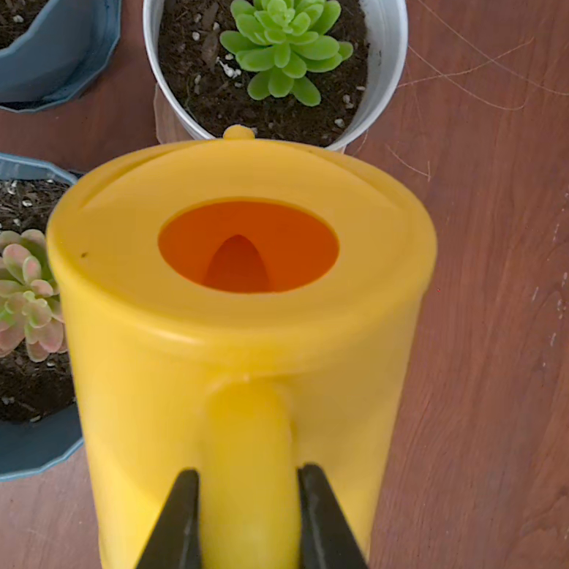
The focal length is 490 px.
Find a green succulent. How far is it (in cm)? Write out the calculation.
Location: (279, 41)
Edge pixels: (242, 68), (339, 16)
Apparent size = sqrt((339 - 242)**2 + (68 - 16)**2) = 110 px
Actual size ~ 5.6 cm
Distance from the camera = focal length * actual size / apparent size = 490 * 5.6 / 110 = 24.9 cm
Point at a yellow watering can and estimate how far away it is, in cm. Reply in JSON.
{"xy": [259, 352], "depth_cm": 8.1}
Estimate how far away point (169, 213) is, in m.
0.112
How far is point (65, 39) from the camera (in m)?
0.261
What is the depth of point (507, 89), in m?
0.385
